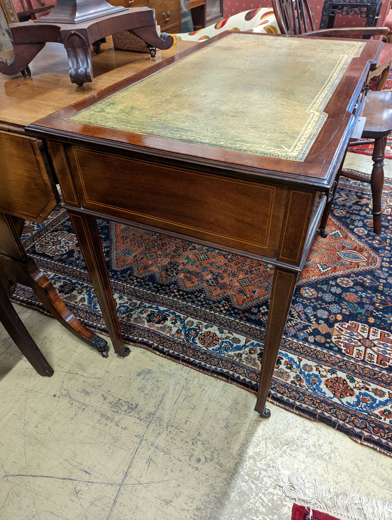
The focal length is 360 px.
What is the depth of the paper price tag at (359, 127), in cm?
131.4
